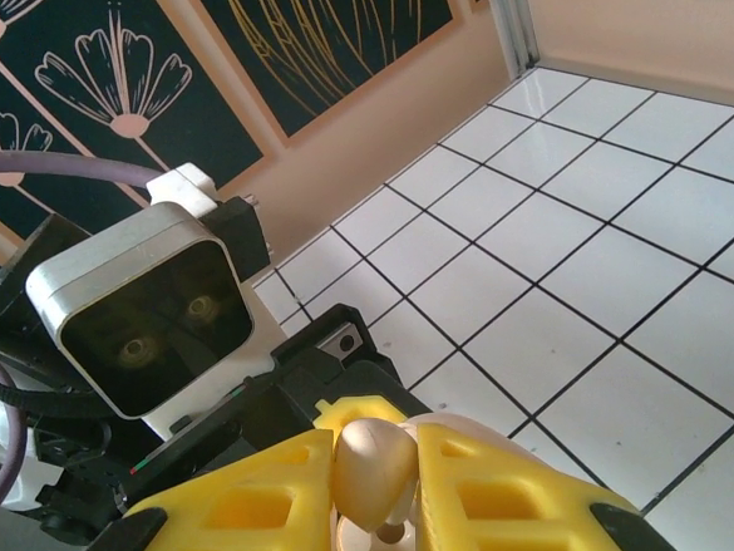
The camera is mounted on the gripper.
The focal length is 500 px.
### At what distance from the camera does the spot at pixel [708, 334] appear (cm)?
In this image, the depth of the spot at pixel [708, 334] is roughly 39.2 centimetres.

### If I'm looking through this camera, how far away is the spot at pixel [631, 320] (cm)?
From the lens, the spot at pixel [631, 320] is about 42.7 centimetres away.

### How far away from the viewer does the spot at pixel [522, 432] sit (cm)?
The depth of the spot at pixel [522, 432] is 40.5 centimetres.

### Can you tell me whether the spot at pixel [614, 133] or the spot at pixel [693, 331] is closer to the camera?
In this photo, of the spot at pixel [614, 133] and the spot at pixel [693, 331], the one closer to the camera is the spot at pixel [693, 331].

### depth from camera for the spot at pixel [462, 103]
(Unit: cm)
The camera sees the spot at pixel [462, 103] at a depth of 80.6 centimetres.

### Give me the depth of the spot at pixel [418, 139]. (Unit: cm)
The distance from the camera to the spot at pixel [418, 139] comes out to 77.7 centimetres.

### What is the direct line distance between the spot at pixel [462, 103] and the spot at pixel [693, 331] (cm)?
The distance of the spot at pixel [462, 103] from the spot at pixel [693, 331] is about 53.3 centimetres.

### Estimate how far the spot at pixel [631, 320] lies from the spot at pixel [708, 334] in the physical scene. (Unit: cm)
The spot at pixel [631, 320] lies at a distance from the spot at pixel [708, 334] of about 5.5 centimetres.

